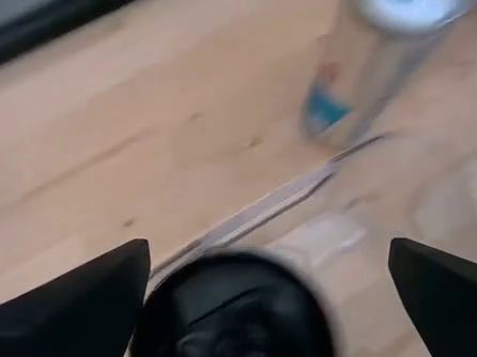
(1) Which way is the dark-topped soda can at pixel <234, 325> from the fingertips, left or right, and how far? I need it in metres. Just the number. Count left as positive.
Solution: 0.016
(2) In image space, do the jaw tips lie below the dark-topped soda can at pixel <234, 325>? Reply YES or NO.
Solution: NO.
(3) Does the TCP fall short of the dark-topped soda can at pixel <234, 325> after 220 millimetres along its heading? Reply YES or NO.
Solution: NO.
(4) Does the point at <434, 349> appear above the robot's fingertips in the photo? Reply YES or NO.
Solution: NO.
